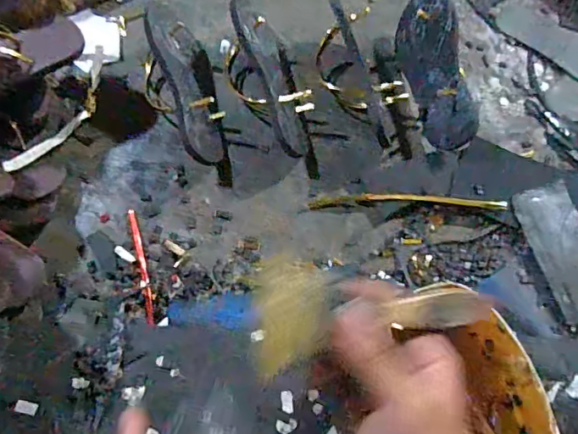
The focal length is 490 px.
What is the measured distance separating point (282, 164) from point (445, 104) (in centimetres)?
24.4

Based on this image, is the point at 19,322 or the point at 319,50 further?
the point at 319,50

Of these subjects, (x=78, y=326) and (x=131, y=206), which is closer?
(x=78, y=326)

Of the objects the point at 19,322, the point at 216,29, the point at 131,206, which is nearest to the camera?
the point at 19,322

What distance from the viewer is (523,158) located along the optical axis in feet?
2.209

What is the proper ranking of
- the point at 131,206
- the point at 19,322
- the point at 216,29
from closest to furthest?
the point at 19,322 < the point at 131,206 < the point at 216,29

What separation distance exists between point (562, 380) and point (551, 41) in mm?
506

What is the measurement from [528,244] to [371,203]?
0.207 meters

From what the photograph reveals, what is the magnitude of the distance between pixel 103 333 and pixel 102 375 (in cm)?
4.8

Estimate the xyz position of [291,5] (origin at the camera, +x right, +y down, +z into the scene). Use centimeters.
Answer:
(0.3, -32.5, 74.7)

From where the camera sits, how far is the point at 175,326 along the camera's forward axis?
1.934 feet

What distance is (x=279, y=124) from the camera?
2.209 ft

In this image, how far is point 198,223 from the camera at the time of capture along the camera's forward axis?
2.116 feet

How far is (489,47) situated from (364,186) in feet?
1.012

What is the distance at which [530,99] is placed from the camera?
71.2cm

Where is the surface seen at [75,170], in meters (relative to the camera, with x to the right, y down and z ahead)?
(-0.285, -0.062, 0.649)

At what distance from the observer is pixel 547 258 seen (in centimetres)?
62.0

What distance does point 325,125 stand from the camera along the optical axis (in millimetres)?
680

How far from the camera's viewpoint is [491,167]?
669 mm

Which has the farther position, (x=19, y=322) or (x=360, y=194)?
(x=360, y=194)

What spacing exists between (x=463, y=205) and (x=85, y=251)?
0.500m

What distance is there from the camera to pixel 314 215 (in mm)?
647

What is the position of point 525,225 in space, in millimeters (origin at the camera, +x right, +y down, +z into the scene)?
(310, 12, 637)
